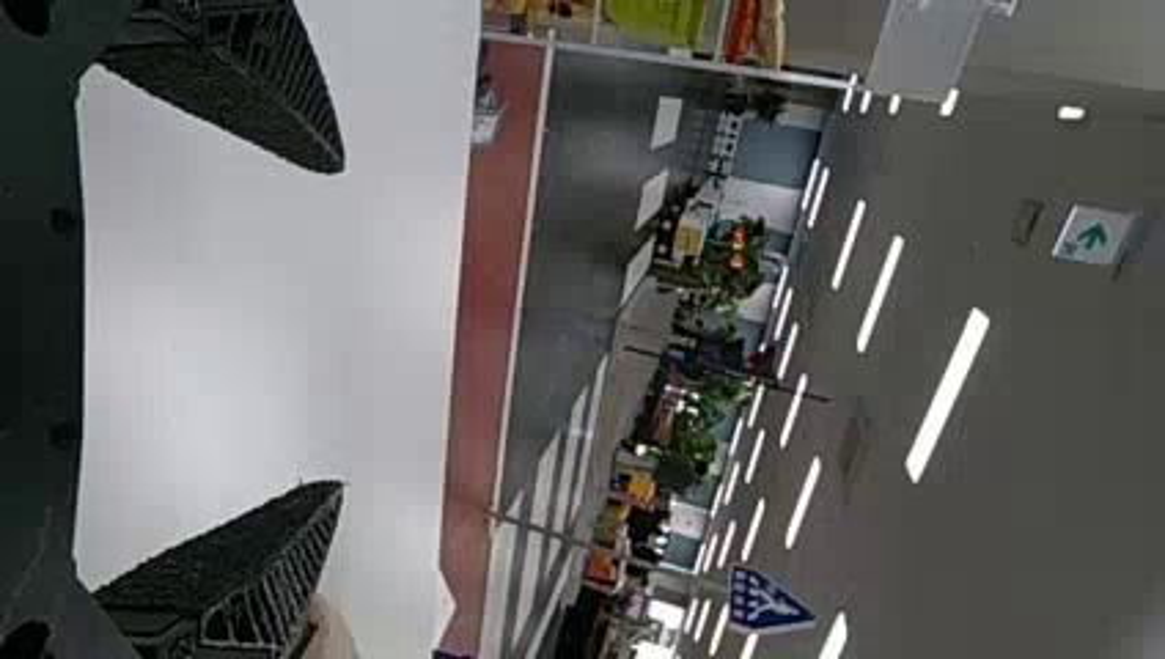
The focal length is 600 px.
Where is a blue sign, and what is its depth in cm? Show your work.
Location: (762, 605)
Endpoints: (729, 601), (795, 601)
Span in pixels = 795 − 729 = 66 px
True span ≈ 37.9 cm
Depth = focal length × true span ÷ span in pixels = 600 × 37.9 ÷ 66 = 344.5 cm
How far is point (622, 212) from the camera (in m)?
5.620
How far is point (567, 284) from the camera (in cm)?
432.5
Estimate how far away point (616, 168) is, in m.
5.005
